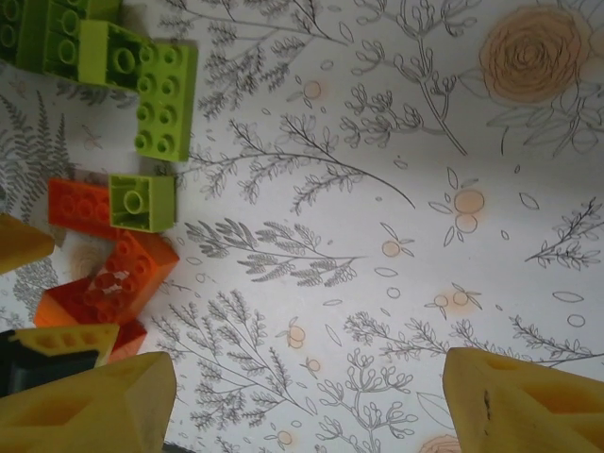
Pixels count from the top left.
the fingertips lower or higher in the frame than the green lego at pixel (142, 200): Lower.
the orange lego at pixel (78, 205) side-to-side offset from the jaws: Left 14.8 cm.
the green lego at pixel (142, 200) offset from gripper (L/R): Left 9.3 cm.
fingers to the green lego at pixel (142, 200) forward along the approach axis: 12.6 cm.
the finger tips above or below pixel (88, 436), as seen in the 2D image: Above.
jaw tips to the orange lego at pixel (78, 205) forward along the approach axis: 15.4 cm.
